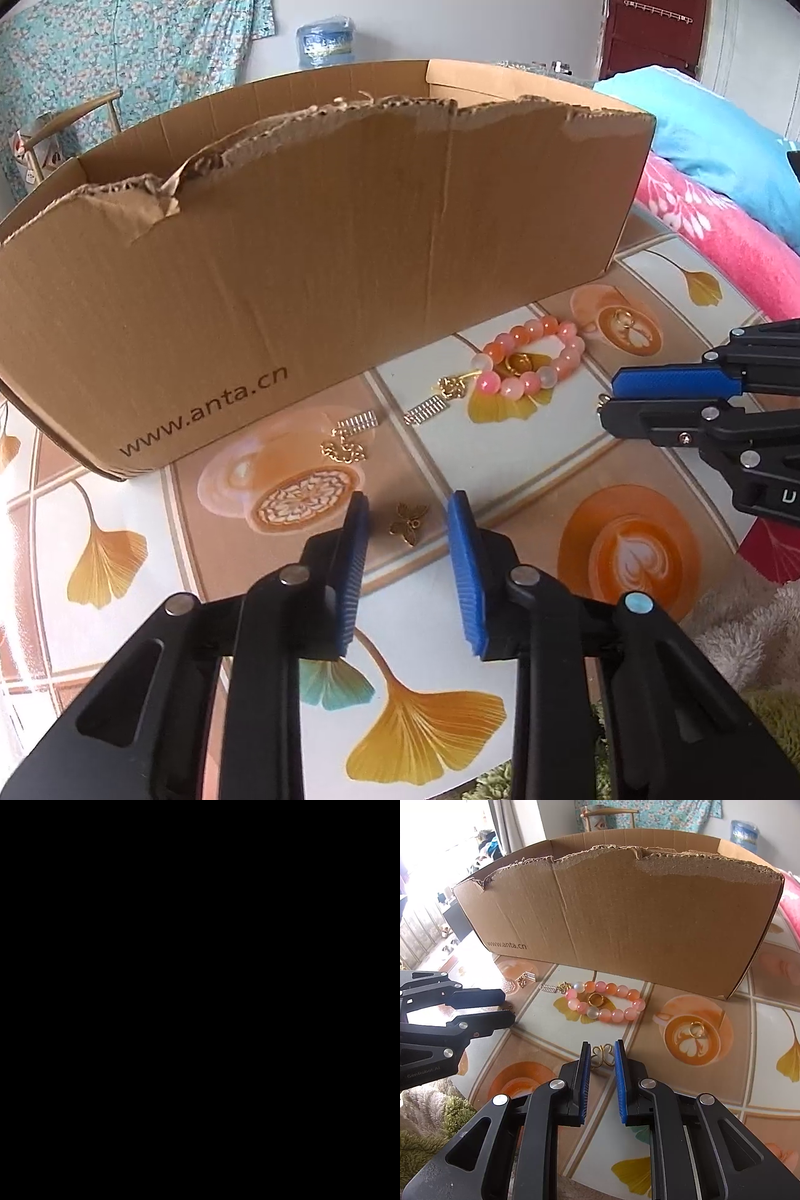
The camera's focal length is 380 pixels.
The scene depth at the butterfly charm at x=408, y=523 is 12.3 centimeters.
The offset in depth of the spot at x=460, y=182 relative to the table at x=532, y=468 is -2.5 centimeters.
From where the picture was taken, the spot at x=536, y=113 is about 9.5 centimeters away.
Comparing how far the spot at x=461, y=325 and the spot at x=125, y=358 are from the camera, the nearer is the spot at x=125, y=358.
